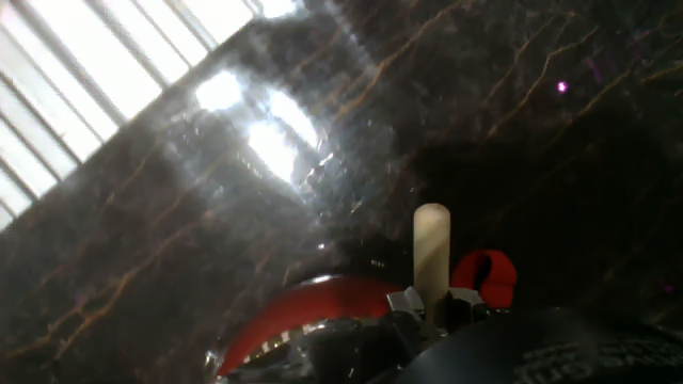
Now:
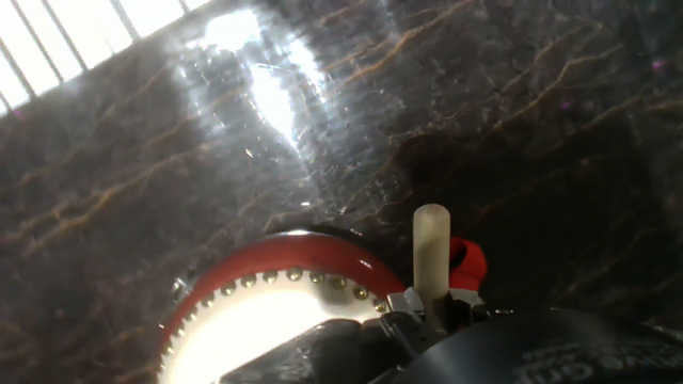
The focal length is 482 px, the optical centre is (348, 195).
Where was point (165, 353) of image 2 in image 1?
out of view
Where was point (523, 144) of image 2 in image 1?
[522, 143]
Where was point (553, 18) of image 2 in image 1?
[524, 16]
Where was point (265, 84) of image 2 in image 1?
[255, 141]
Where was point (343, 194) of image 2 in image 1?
[354, 230]
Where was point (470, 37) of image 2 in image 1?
[445, 51]
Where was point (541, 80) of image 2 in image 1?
[526, 77]
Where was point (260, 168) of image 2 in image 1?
[267, 222]
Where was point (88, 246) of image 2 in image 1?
[115, 336]
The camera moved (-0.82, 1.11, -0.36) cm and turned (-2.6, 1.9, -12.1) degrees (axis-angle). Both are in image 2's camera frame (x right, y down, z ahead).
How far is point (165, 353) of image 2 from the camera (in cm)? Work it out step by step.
Same point in image 1: out of view, so can't triangulate
Depth by eye ≈ 28.6 cm
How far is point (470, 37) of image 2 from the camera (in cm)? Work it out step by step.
Same point in image 1: (445, 51)
Lens distortion: small
Corrected for the turn = (445, 51) rotated by (2.6, -1.9, 12.1) degrees = (460, 50)
Disparity in y = 50 - 37 = 13 px
Pixels from centre = 50 - 195 = -145 px
Depth = (focal length · move down - pixels from centre · move ahead) / disparity = (482 · 1.11 - (-145) · (-0.36)) / 13 = (535.02 - 52.2) / 13 = 482.82 / 13 = 37.1 cm
